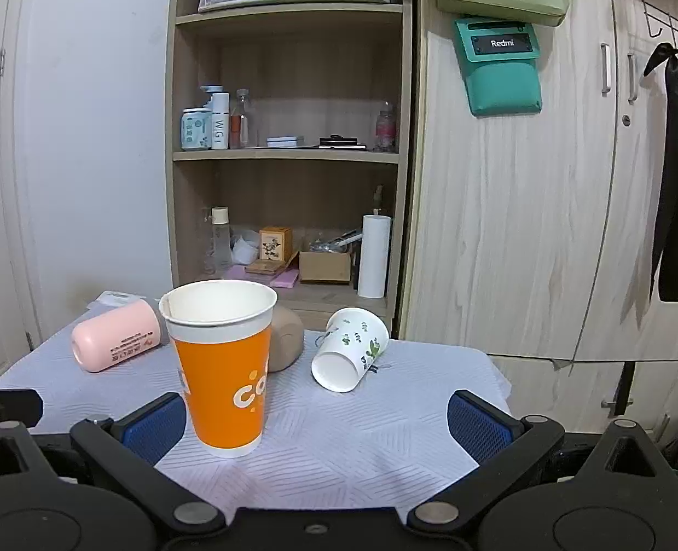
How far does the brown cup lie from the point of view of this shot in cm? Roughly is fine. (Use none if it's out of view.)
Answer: roughly 43 cm
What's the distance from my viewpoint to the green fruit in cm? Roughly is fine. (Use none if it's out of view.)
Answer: none
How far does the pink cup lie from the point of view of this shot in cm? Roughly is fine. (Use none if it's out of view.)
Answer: roughly 41 cm
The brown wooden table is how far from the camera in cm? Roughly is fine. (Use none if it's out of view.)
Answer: none
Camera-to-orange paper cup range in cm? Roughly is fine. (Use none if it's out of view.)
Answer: roughly 28 cm
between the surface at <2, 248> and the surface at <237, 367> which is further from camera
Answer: the surface at <2, 248>
